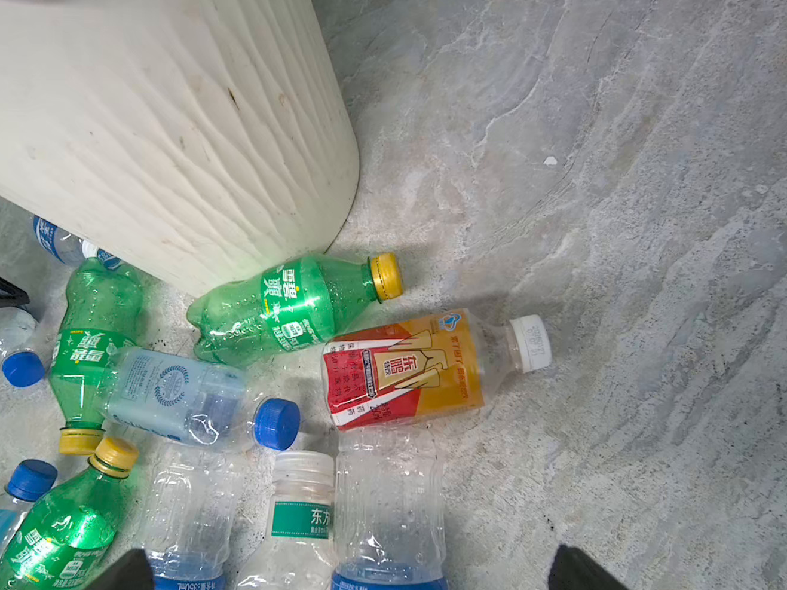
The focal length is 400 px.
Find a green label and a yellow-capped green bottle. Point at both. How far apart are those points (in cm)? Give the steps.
Green label: pixel (303, 519), depth ≈ 24.8 cm
Yellow-capped green bottle: pixel (100, 330), depth ≈ 34.4 cm
Difference in the image plane ≈ 21.5 cm
Depth difference = 34.4 - 24.8 = 9.6 cm
Total distance = sqrt(difference in the image plane^2 + depth difference^2) = sqrt(21.5^2 + 9.6^2) = 23.5 cm
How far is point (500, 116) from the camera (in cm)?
32.7
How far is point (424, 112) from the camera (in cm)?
35.5
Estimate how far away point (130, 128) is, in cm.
18.8
